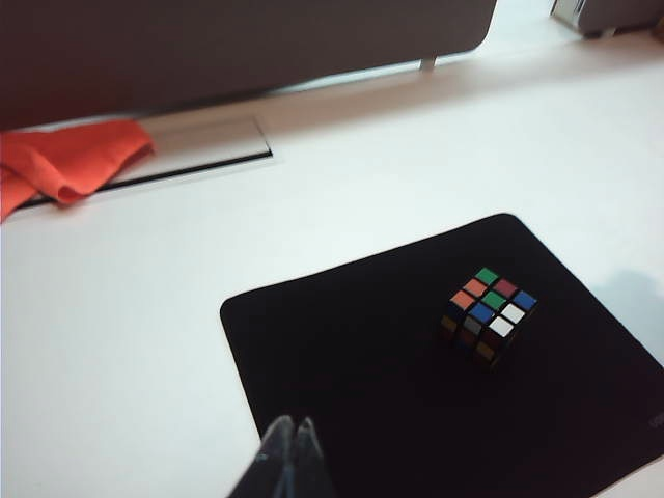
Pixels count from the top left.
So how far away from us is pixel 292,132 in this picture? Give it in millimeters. About 662 millimeters
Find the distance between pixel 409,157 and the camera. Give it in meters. About 0.64 meters
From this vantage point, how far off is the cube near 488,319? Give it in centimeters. About 40 centimeters
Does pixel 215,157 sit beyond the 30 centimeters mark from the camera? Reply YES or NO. YES
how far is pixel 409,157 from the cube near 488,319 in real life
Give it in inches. About 12 inches
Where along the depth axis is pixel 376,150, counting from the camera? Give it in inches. About 25 inches
